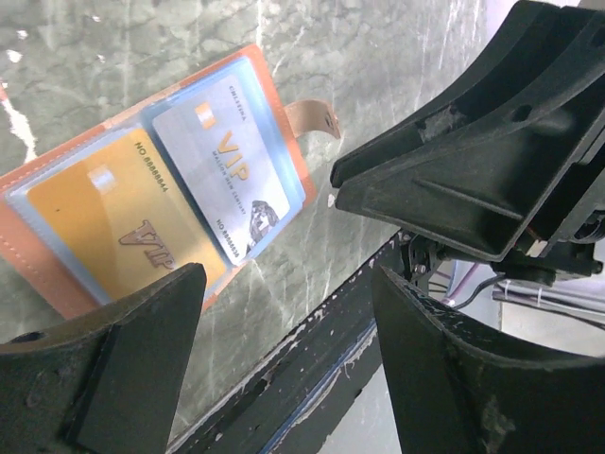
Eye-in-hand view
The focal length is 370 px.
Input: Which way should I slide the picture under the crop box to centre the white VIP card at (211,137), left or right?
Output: right
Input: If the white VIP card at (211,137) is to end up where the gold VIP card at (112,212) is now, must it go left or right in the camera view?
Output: left
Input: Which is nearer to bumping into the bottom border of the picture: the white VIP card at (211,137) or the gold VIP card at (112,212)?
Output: the gold VIP card
